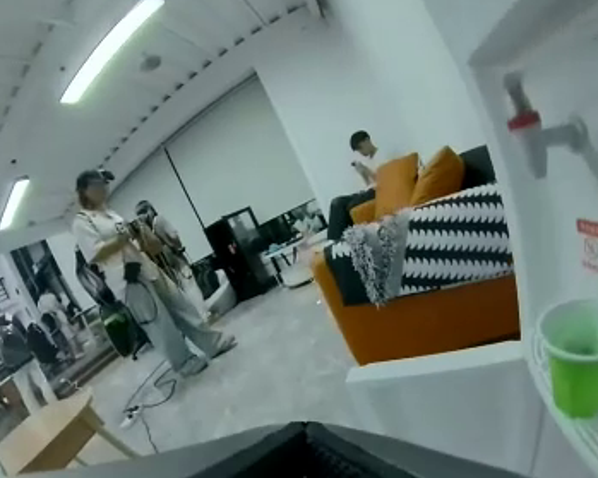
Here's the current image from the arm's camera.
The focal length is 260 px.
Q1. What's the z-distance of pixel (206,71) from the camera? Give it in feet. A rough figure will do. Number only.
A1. 10

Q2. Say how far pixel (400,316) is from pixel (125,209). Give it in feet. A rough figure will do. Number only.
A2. 15

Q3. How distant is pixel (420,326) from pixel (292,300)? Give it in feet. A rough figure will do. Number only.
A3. 6

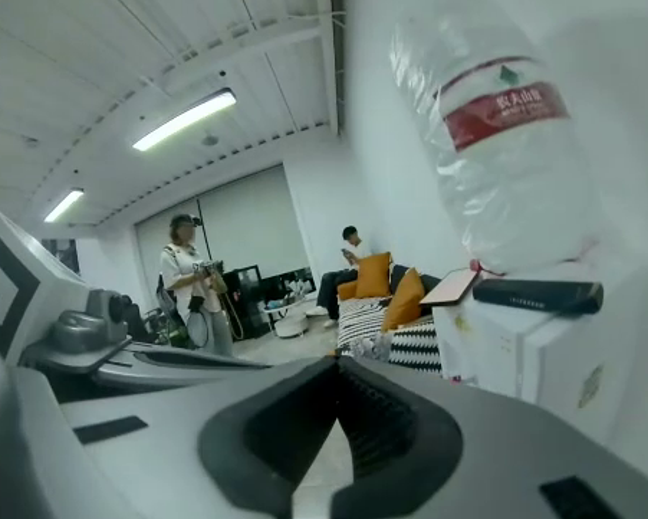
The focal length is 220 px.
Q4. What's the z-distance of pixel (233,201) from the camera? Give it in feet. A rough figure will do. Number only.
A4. 12

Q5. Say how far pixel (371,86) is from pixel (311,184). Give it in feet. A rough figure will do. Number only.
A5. 6

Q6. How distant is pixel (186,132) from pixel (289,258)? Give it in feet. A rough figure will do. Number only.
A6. 8

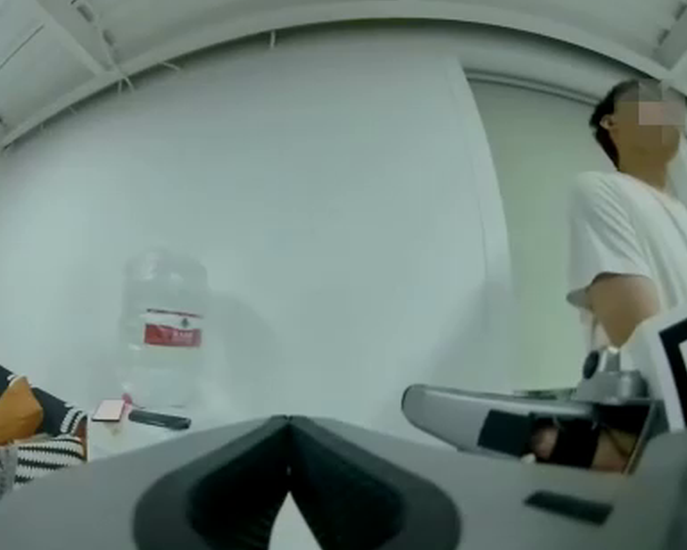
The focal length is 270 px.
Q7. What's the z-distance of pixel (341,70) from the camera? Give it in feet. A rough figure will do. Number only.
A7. 4

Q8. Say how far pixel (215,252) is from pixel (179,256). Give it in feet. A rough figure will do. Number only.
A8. 1

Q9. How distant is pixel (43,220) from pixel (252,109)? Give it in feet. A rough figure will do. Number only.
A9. 5

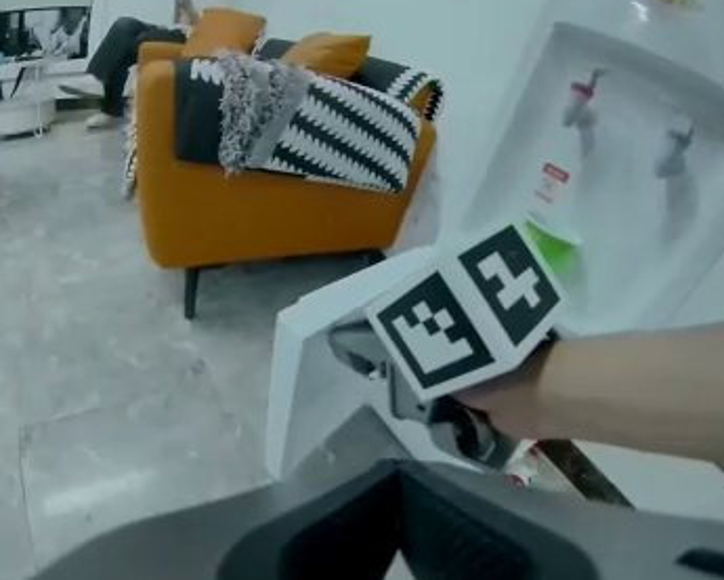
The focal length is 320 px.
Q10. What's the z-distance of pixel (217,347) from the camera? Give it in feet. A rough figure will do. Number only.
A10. 2

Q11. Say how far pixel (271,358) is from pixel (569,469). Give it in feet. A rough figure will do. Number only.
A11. 3

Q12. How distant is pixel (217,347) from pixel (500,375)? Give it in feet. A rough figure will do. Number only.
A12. 2

